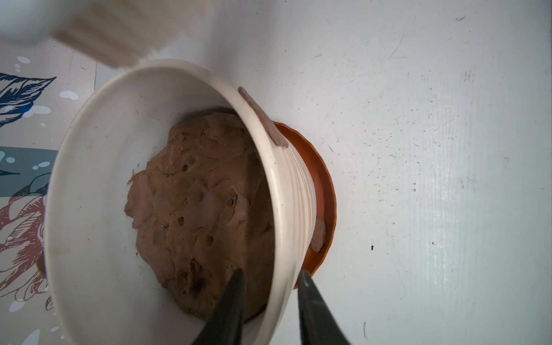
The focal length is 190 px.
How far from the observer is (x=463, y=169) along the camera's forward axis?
0.683 feet

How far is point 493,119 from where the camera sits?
203 millimetres

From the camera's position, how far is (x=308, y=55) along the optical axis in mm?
271

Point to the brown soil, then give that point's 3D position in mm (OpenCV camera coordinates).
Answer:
(194, 203), at (-73, 30, 182)

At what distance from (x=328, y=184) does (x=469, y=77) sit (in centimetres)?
18.6

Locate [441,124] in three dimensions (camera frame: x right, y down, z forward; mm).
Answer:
(190, -46, 217)

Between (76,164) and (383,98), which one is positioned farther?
(383,98)

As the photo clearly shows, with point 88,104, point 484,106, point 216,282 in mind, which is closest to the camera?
point 88,104

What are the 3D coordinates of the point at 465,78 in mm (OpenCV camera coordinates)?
(212, -93, 213)

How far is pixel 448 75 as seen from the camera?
0.714 ft

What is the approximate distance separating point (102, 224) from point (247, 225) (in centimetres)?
13.0

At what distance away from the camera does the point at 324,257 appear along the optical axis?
0.24 meters

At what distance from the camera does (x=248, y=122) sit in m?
0.10

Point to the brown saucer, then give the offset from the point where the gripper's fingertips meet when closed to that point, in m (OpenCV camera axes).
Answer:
(326, 178), offset (0.067, -0.038, 0.145)

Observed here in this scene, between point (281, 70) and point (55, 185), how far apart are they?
10.47 inches

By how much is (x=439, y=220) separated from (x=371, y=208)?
6.8 cm

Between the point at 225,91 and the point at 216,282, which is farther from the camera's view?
the point at 216,282

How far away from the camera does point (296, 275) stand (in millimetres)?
109

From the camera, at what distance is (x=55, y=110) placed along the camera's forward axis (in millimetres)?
402
